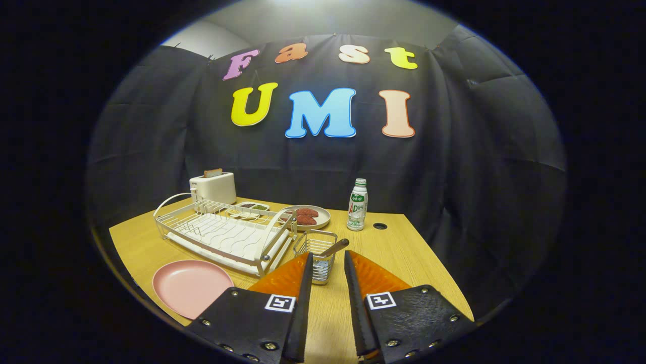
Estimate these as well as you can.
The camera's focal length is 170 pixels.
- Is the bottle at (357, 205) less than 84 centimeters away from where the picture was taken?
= Yes
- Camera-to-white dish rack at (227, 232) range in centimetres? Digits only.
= 43.9
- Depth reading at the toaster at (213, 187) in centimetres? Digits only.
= 57.1
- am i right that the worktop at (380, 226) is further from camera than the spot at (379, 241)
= Yes
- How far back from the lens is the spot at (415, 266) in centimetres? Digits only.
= 32.4
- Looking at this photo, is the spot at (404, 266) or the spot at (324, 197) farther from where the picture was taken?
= spot at (324, 197)
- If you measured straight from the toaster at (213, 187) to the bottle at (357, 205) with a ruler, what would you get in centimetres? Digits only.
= 57.8
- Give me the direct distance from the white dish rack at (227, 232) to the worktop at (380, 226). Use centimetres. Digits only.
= 53.9
